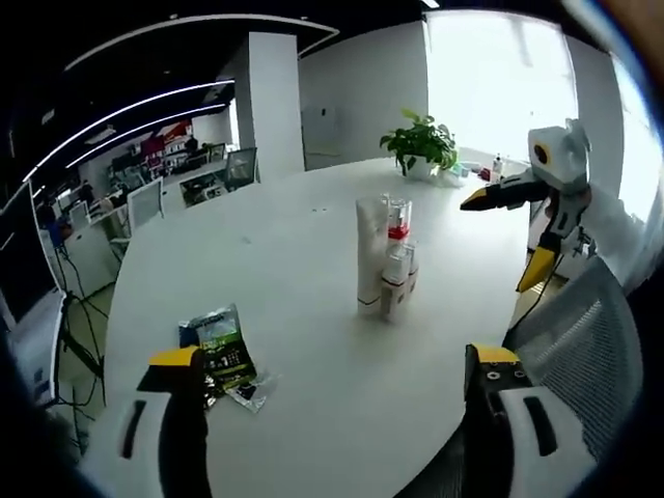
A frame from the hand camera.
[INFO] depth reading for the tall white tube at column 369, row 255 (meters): 0.263
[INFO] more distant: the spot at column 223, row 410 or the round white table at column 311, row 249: round white table at column 311, row 249
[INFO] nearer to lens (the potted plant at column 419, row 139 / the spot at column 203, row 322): spot at column 203, row 322
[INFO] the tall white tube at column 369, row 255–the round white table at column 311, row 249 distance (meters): 0.252
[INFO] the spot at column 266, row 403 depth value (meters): 0.207
